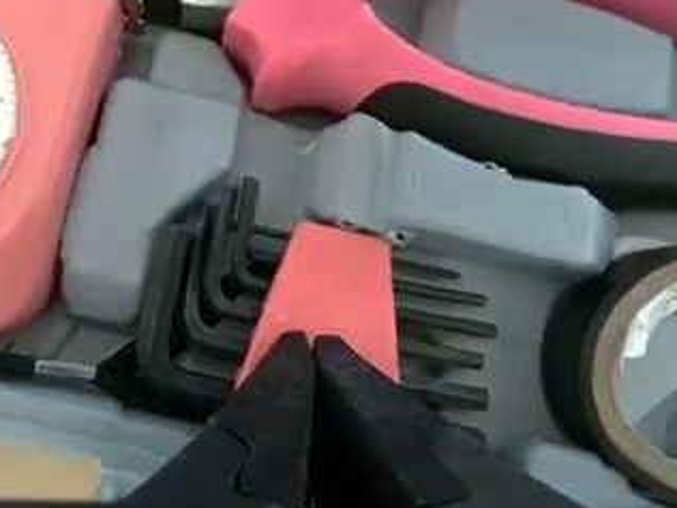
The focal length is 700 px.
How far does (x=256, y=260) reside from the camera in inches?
4.56

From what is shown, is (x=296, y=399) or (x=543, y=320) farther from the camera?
(x=543, y=320)

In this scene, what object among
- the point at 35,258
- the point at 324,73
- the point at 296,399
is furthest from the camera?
the point at 324,73

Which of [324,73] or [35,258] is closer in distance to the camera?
[35,258]

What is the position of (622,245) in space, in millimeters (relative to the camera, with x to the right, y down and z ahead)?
(52, -2, 140)

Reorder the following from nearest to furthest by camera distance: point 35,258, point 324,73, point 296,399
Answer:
point 296,399 < point 35,258 < point 324,73

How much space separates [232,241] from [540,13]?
7.8 centimetres

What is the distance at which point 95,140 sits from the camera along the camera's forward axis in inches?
4.49

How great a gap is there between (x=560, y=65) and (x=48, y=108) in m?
0.10

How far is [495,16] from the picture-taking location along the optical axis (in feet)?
0.46

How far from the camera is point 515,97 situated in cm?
13.3

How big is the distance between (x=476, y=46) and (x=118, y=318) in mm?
83

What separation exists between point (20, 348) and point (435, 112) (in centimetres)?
8.4

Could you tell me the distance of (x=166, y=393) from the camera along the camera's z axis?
0.346 ft

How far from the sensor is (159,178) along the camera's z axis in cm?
11.3

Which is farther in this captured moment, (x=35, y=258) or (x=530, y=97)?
(x=530, y=97)

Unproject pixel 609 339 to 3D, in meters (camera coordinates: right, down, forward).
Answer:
(0.045, 0.014, 0.125)

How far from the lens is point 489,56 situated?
0.449ft

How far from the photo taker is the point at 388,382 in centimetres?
8.9

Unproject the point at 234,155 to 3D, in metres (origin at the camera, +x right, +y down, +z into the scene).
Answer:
(-0.019, -0.018, 0.124)

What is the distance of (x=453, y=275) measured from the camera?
0.13m

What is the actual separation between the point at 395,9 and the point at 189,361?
0.08 m
